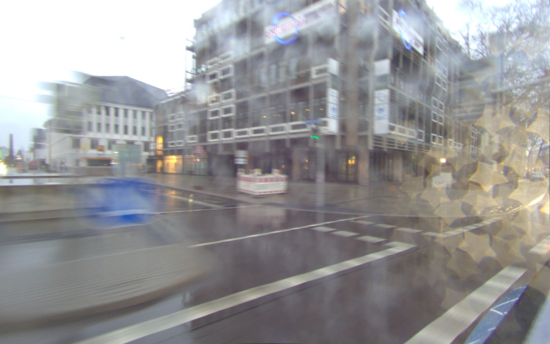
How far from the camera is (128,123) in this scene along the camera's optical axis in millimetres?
58414

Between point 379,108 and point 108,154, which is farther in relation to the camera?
point 108,154

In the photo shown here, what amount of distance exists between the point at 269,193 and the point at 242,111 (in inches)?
677

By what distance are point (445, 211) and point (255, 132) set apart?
2066 cm

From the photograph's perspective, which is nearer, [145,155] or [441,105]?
[441,105]

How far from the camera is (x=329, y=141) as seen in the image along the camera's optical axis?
75.0ft

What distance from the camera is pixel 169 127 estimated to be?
4590cm

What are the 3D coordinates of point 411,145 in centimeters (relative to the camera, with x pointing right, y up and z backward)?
(1466, 238, -2975)

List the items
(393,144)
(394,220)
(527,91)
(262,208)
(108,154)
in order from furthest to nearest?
(108,154) > (527,91) > (393,144) > (262,208) > (394,220)

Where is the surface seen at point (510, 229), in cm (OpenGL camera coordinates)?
(647, -158, -770)

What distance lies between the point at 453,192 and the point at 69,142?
59317mm

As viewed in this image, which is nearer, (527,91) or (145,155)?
(527,91)

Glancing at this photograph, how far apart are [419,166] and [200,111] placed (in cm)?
2772

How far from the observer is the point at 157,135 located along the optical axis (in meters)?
52.0

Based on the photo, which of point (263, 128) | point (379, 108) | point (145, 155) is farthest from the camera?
point (145, 155)

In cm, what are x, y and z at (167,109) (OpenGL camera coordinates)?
(-1791, 973, -4902)

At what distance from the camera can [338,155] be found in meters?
34.3

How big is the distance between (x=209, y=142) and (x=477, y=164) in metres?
53.3

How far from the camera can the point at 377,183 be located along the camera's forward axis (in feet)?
84.9

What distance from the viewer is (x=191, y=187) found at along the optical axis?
768 inches

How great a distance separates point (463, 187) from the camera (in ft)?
76.2

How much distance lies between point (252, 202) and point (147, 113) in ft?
177

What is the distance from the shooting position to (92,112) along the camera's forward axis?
54.2 meters
